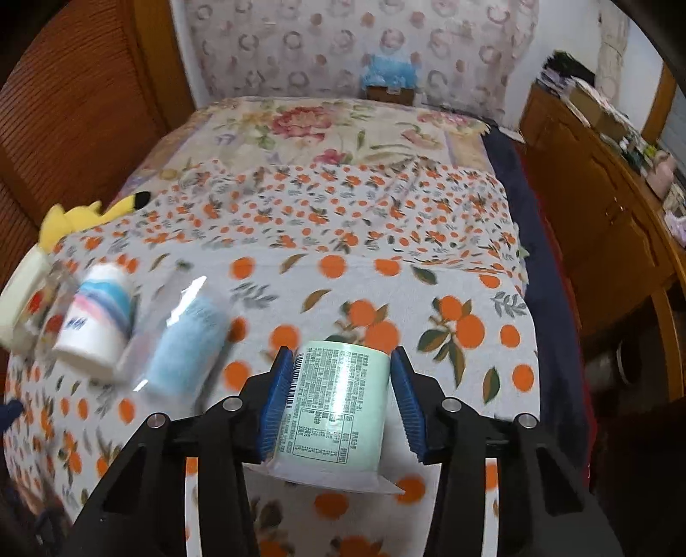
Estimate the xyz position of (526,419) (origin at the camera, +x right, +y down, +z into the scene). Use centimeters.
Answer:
(5.8, 4.1, 6.1)

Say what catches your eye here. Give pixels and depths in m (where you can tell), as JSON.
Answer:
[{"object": "floral blanket", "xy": [335, 129], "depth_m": 0.819}, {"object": "wooden wall", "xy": [64, 107]}, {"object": "yellow plush toy", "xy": [86, 214]}, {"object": "pale green plastic cup", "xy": [335, 407], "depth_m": 0.094}, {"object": "wooden dresser", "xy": [600, 206]}]

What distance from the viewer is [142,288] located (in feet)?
0.643

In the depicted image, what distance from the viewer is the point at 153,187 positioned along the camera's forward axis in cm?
63.9

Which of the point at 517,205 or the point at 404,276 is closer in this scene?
the point at 404,276

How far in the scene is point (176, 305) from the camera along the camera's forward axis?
0.129 meters

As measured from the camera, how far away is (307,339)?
0.575 ft

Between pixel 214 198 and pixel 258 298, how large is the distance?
1.788ft

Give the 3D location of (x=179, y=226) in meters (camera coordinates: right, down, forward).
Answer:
(-0.402, -0.155, 0.551)

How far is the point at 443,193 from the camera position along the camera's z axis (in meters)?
0.635

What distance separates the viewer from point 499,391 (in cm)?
15.2

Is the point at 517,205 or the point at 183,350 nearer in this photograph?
the point at 183,350

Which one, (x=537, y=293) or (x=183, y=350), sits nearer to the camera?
(x=183, y=350)

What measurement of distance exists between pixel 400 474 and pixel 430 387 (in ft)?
0.297

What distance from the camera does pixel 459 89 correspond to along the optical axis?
1232 mm

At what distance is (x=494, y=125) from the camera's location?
1355 millimetres

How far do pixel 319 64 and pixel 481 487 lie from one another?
2.003 m

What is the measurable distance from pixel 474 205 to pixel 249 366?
64.9cm
